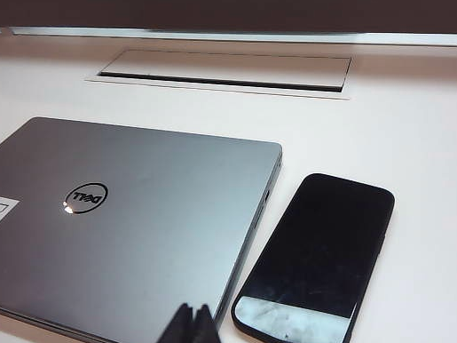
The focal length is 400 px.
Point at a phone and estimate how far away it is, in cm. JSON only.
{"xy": [298, 299], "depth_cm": 28.2}
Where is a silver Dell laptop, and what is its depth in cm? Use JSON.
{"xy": [131, 224], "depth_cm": 34.6}
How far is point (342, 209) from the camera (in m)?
0.341
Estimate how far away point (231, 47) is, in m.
0.645
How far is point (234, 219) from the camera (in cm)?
33.6
